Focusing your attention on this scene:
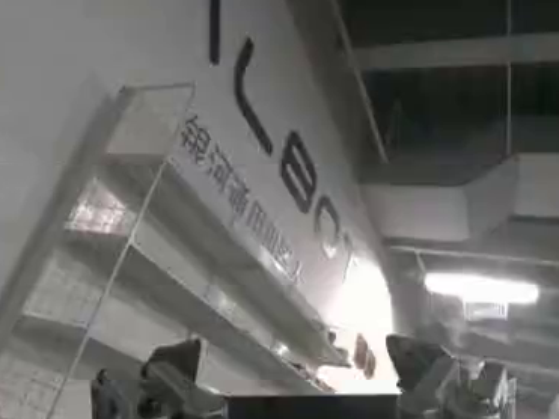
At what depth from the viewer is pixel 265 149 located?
10.117 ft

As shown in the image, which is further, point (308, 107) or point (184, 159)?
point (308, 107)

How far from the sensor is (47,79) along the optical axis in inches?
65.71

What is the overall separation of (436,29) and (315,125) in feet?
3.695

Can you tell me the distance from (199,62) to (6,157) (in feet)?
3.725

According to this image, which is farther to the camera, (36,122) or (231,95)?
(231,95)

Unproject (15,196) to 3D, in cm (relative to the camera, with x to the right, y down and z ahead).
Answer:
(-83.9, -4.0, 157.5)

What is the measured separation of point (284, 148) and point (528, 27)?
1.855 m

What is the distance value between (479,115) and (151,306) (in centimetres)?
374.4

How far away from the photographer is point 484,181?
442.5 centimetres

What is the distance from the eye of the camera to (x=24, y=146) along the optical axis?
5.245 feet

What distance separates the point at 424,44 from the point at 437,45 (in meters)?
0.098

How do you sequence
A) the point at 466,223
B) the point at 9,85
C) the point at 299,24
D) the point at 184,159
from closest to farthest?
the point at 9,85 → the point at 184,159 → the point at 299,24 → the point at 466,223

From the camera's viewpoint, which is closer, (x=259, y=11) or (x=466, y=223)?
(x=259, y=11)

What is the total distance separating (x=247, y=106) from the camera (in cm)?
286.3

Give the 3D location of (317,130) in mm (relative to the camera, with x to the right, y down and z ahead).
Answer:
(281, -590, 3795)

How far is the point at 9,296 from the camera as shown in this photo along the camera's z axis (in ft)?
5.107

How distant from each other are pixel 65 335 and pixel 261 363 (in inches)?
62.16

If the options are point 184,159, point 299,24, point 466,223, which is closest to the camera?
point 184,159

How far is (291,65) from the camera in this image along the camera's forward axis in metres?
3.352

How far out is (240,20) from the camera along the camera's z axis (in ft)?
8.975

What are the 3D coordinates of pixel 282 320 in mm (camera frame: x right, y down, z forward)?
(18, 717, 3204)

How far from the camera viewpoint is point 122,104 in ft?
6.131
